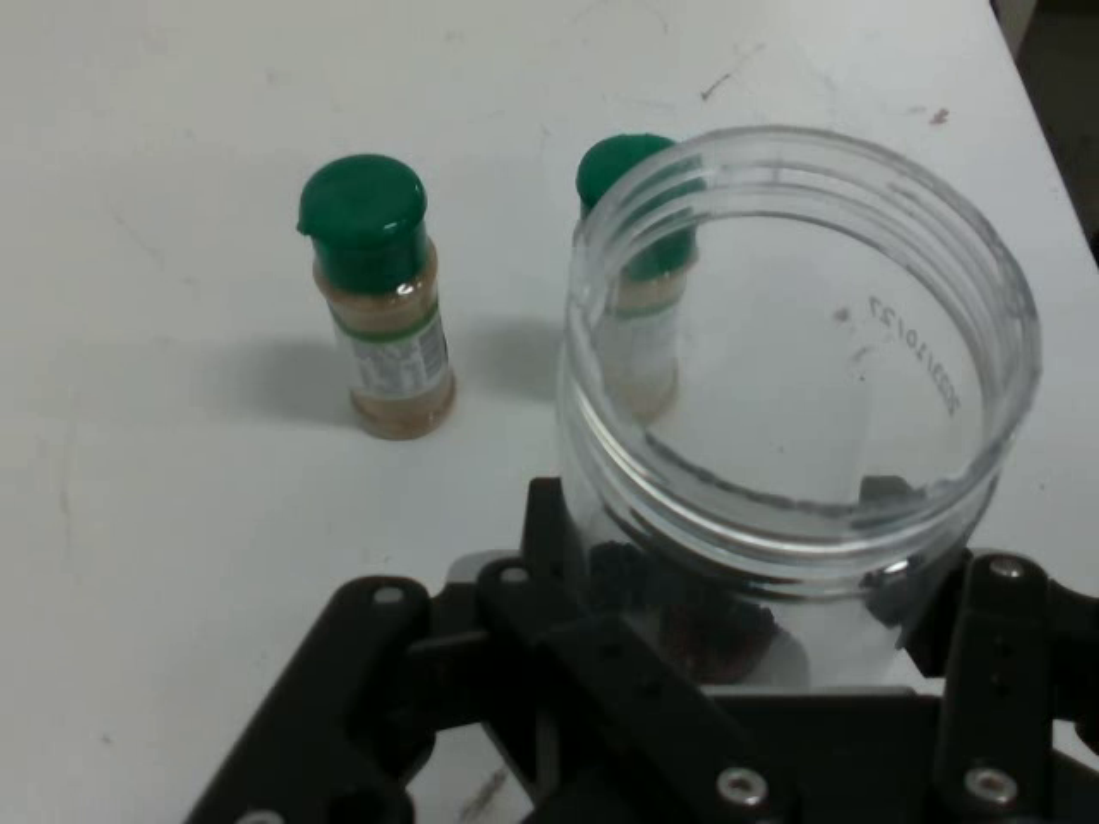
Question: Would the jar at (364, 205) make it through a 0.02m-wide passage? Return a boolean.
Answer: False

Question: Guess how far the jar at (364, 205) is from the lens.
Answer: 0.295m

